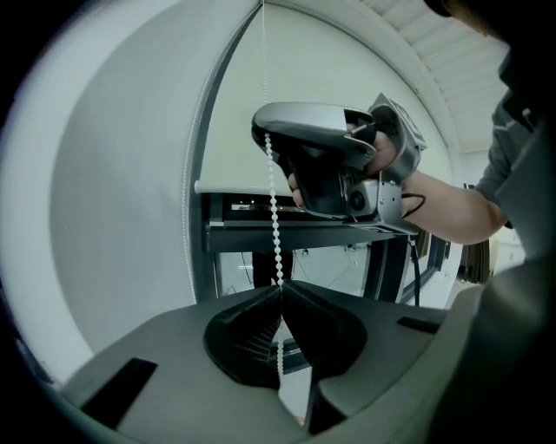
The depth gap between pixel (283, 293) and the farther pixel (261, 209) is 24.2 cm.
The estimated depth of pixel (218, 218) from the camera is 28.3 cm.
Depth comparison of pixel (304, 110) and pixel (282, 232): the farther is pixel (282, 232).
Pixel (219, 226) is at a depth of 29.3 cm.
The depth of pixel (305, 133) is 10.7 cm.
